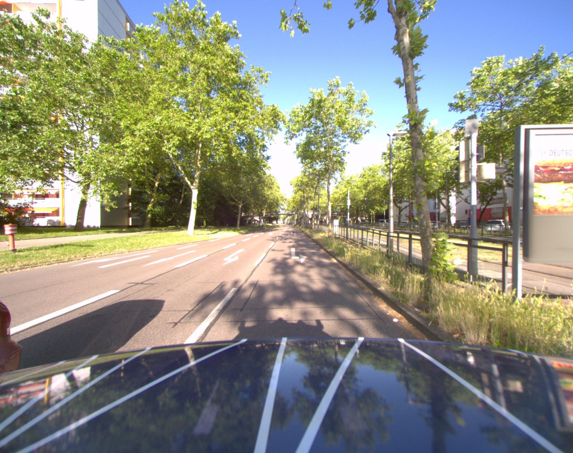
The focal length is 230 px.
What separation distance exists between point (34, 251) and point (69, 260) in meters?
2.30

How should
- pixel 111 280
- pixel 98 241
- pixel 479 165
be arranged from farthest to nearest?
pixel 98 241
pixel 111 280
pixel 479 165

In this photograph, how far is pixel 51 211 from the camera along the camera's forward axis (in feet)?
107

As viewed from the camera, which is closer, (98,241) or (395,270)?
(395,270)

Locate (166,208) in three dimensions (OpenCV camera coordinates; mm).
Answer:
(-19244, -2866, 35896)

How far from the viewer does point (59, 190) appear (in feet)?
110

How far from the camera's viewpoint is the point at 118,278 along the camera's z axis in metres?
7.39

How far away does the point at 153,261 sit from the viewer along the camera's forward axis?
10615 millimetres

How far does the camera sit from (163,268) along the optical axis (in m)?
9.00

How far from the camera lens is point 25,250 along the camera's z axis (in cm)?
1076

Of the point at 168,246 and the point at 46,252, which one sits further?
the point at 168,246

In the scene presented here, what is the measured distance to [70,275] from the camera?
7927 millimetres

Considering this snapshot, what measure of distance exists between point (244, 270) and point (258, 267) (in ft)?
2.05

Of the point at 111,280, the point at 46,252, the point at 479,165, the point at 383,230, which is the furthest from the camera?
the point at 383,230

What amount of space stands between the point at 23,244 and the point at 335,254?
17636mm

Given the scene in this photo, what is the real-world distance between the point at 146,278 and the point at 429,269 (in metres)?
7.90

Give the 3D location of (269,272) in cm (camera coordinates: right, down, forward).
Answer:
(-59, 155, 767)

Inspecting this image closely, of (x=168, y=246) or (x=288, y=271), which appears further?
(x=168, y=246)

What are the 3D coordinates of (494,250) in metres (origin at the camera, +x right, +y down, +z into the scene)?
(3.40, 0.39, 3.74)

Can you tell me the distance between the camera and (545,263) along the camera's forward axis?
3.21 meters

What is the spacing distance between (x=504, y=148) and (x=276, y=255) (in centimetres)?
1916

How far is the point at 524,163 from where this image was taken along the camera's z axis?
321cm

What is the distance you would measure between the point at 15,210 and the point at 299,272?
23.2m
